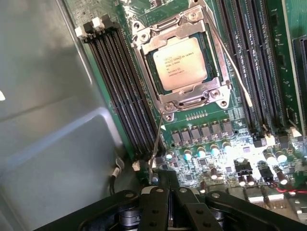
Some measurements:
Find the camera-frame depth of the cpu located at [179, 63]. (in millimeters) 171 millimeters.
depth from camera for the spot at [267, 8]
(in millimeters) 143 millimeters.
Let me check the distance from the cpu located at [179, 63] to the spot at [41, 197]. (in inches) 5.8 inches.
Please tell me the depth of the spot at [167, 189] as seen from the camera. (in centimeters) 10.9 centimeters.
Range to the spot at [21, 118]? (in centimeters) 12.0 centimeters.
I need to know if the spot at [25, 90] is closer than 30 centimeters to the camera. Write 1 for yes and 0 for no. 1
